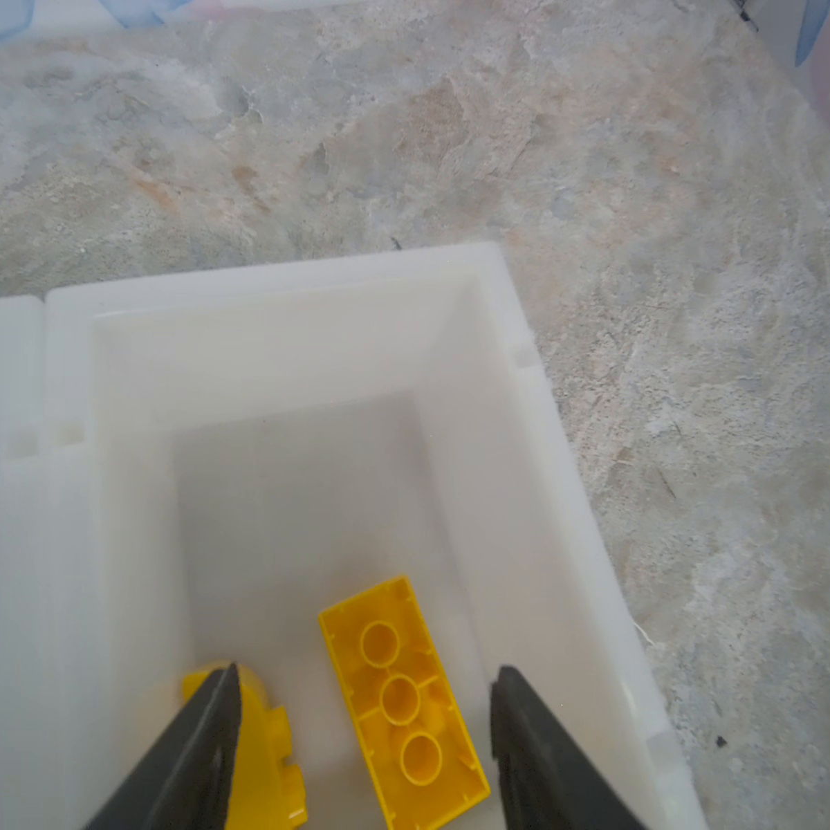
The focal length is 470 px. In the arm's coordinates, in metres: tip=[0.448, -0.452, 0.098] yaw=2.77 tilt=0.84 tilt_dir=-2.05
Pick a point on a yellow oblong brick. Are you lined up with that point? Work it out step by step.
Yellow oblong brick: at (404, 701)
Where the gripper would land, going straight down: (338, 668)
Gap right in the image: about 0.021 m
Gap up in the image: about -0.009 m
Image right, in the arm's axes = (cos(yaw), sin(yaw)) = (cos(2.77), sin(2.77)) = (-0.932, 0.363)
Image up, in the arm's axes = (-sin(yaw), cos(yaw)) = (-0.363, -0.932)
Move = gap right * image right + gap up * image up = 0.021 * (-0.932, 0.363) + (-0.009) * (-0.363, -0.932) = (-0.016, 0.016) m
New position = tip + move = (0.448, -0.452) + (-0.016, 0.016) = (0.432, -0.436) m
Length of the move = sqrt((-0.016)^2 + 0.016^2) = 0.023 m
Lined up (within 0.02 m)? 0.023 >= 0.02, so no
